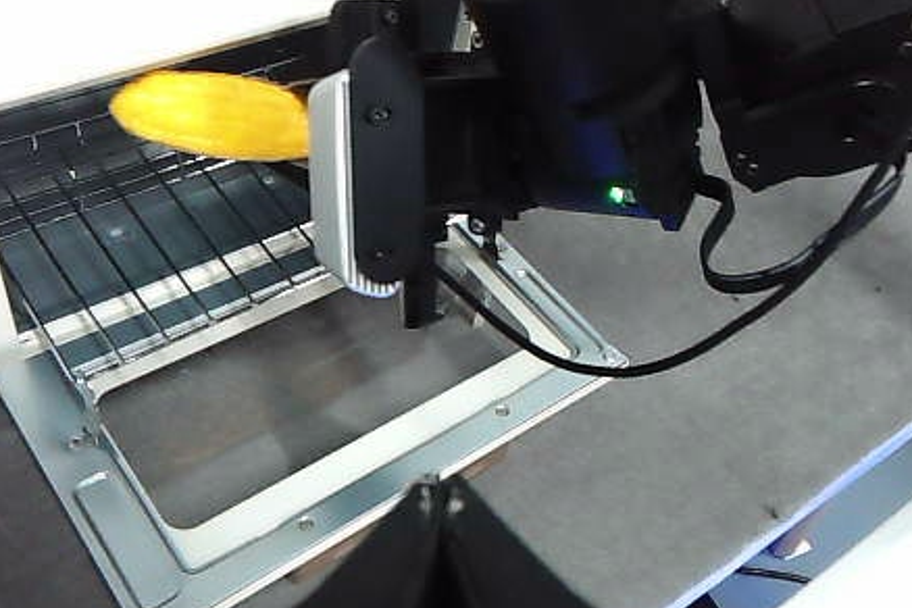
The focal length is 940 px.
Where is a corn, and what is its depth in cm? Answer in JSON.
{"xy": [213, 115], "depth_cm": 35.6}
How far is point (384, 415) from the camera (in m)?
0.520
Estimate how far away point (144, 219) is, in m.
0.520
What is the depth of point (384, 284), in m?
0.315
